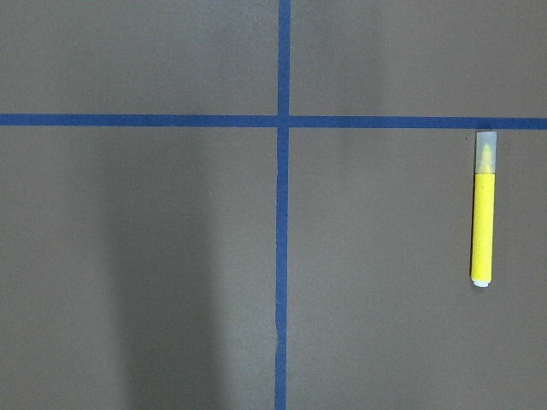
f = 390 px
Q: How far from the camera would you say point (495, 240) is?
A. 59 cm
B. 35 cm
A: B. 35 cm
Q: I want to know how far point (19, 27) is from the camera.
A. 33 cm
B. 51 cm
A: A. 33 cm
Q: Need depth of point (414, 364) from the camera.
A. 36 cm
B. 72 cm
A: A. 36 cm
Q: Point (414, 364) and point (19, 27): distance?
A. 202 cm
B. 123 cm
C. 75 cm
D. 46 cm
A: D. 46 cm
